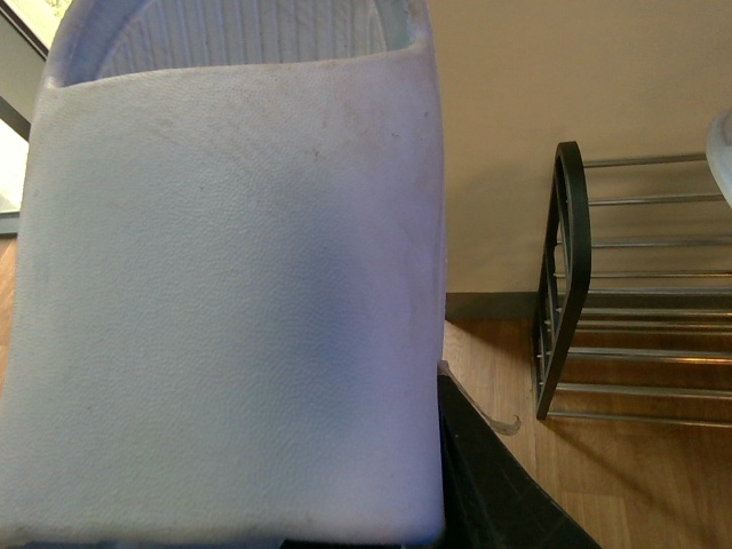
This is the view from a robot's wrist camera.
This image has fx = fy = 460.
- Which one's further back, the surface at 555,376 or the surface at 111,340? Reply in plain English.
- The surface at 555,376.
- So how far is the surface at 225,451 from the surface at 372,28? Reply in plain English.
- Just about 7.5 cm.
- In terms of distance from the camera, does the surface at 225,451 exceed the surface at 372,28? (yes/no)
- No.
- distance camera the surface at 337,256
Reply in plain English.
- Roughly 6.6 cm.
- Camera distance of the surface at 150,408? Reply in plain English.
- The surface at 150,408 sits about 6.2 cm away.
- Please report the distance between the lens and the surface at 303,254. Reply in plain English.
- It's about 6.4 cm away.
